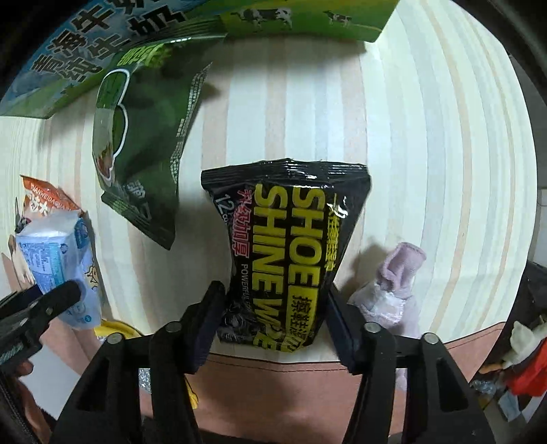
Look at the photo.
More than 20 cm between the camera and the surface at 252,310?
[a] Yes [b] No
Answer: b
More than 5 cm between the camera and the surface at 198,289?
[a] Yes [b] No
Answer: a
More than 9 cm between the camera and the surface at 320,390?
[a] Yes [b] No
Answer: a
More than 10 cm between the camera and the surface at 341,336?
[a] No [b] Yes
Answer: a
More than 5 cm between the camera and the surface at 141,236?
[a] No [b] Yes
Answer: b
More than 3.4 cm between the camera and the surface at 156,131?
[a] No [b] Yes
Answer: b
In the actual world, the surface at 156,131 is how far from the surface at 141,236?
[a] 11.5 cm [b] 7.1 cm [c] 18.4 cm [d] 4.4 cm
Answer: b
